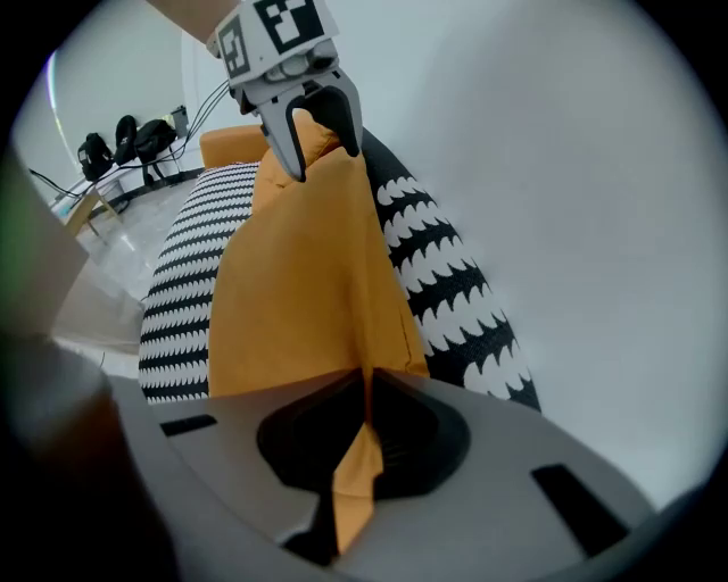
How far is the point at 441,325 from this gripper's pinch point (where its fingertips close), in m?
0.097

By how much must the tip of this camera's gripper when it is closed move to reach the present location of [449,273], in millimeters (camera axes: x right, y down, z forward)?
(94, -67, 64)

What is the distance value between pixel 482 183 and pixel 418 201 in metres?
0.088

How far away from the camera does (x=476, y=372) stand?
130mm

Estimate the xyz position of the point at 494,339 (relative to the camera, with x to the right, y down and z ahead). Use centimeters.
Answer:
(11.9, 5.0, 13.7)

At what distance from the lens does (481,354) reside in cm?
13.5

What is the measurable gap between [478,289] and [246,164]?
3.281 feet

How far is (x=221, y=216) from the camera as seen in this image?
422 millimetres

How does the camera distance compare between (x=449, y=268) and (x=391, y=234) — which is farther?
(x=391, y=234)

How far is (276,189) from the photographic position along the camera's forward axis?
395 millimetres

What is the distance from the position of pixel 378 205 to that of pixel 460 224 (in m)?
0.121

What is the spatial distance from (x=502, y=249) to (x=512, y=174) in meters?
0.078

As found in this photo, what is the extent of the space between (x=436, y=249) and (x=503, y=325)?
4.22 inches

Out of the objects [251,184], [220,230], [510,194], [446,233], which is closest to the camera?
[510,194]

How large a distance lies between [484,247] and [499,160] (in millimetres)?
96

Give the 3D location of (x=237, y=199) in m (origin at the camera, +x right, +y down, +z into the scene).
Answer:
(-0.450, -0.300, 0.473)

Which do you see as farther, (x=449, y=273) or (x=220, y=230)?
(x=220, y=230)

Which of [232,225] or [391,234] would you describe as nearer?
[391,234]

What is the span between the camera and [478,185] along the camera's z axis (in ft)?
0.513

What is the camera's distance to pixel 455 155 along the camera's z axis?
17.2 cm

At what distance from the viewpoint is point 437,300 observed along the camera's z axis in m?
0.169

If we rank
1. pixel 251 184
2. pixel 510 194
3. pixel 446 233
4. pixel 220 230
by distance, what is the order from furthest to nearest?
pixel 251 184, pixel 220 230, pixel 446 233, pixel 510 194

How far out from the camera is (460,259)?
0.174 metres

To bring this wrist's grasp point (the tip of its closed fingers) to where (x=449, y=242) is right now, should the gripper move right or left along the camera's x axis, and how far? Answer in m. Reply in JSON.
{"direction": "right", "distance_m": 0.102}

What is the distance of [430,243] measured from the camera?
0.189 metres

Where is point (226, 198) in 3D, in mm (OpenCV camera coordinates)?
(-494, -309, 465)
